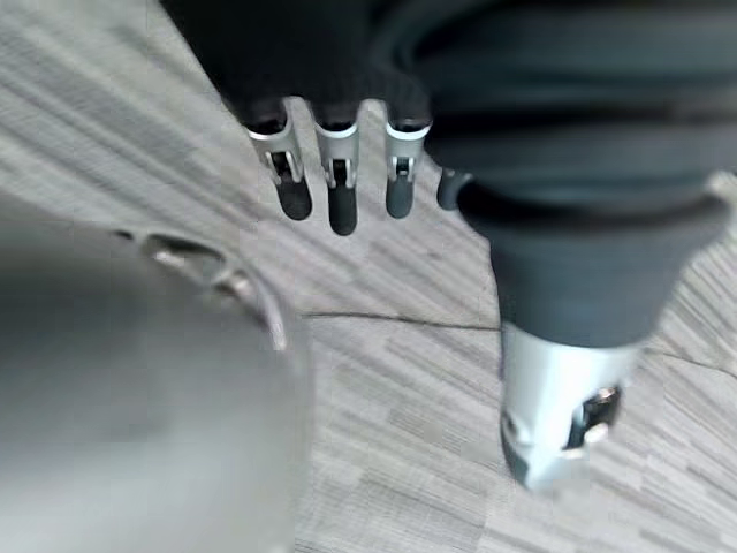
The distance between the lens and the spot at pixel (635, 421) is 36 in.
The distance between the lens and the spot at pixel (82, 295) is 5 in.
The distance between the lens and the spot at pixel (244, 36) is 3 in.
The distance between the lens and the spot at pixel (276, 28) is 3 in.
The distance between the lens and the spot at pixel (375, 449) is 24 in.
The distance between the lens and the spot at pixel (712, 427) is 42 in.
The estimated distance from the spot at pixel (276, 28) to the spot at pixel (547, 418) is 4 in.
